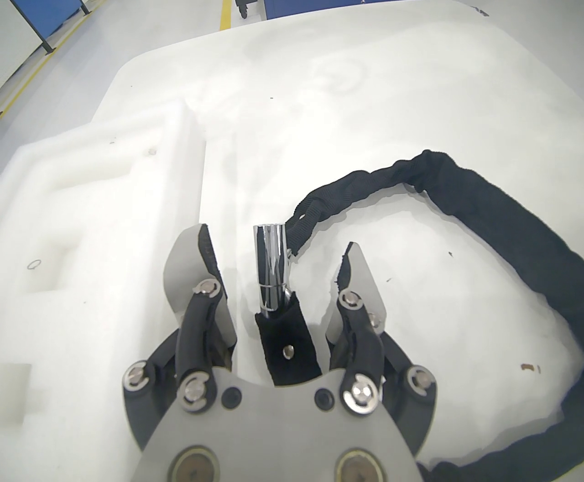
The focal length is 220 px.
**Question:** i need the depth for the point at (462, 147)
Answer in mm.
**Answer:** The depth is 180 millimetres.

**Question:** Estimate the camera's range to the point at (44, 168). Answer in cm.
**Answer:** Roughly 19.6 centimetres.

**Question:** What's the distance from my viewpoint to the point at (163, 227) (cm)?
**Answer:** I'd say 14.1 centimetres.

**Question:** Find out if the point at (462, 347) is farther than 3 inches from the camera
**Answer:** yes

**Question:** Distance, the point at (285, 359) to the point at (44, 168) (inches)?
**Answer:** 11.1 inches

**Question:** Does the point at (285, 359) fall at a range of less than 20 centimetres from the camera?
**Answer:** yes

